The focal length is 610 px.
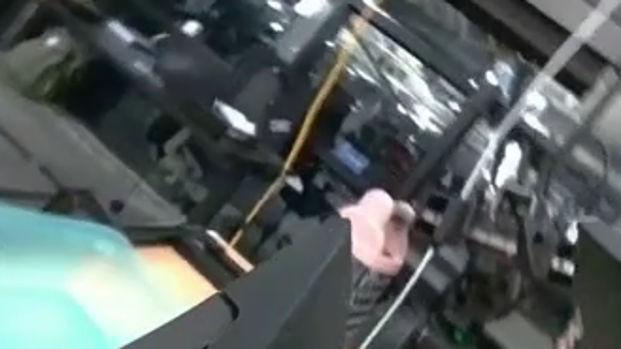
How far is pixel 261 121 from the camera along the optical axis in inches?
113.33

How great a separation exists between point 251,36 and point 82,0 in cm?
136.9

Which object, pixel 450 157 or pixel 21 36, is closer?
pixel 450 157

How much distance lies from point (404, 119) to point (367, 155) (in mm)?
310

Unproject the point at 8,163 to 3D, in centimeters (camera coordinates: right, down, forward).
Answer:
(-139.1, -6.1, 308.7)

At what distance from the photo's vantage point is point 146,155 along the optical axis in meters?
3.743

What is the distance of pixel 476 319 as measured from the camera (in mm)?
735

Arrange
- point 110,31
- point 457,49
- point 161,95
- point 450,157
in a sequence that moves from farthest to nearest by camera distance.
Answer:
point 457,49 > point 110,31 > point 161,95 > point 450,157

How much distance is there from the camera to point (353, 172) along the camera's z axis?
3632mm

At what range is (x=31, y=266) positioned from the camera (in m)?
0.552

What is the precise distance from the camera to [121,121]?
12.487 ft

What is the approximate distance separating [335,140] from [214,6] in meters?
1.159

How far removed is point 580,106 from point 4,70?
133.12 inches

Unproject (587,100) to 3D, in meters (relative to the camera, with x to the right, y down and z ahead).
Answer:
(1.605, -0.424, 3.333)

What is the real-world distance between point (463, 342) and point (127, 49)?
207.4 centimetres

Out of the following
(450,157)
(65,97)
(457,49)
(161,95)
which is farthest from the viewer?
(65,97)

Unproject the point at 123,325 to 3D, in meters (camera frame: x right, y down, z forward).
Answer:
(-0.158, 0.130, 0.566)

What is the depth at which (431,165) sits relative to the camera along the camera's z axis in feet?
4.514

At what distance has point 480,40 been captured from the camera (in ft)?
11.578

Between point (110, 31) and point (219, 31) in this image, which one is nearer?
point (110, 31)

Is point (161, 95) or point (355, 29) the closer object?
point (161, 95)

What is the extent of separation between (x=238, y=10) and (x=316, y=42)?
55.7cm

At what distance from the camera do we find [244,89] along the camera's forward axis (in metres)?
2.865
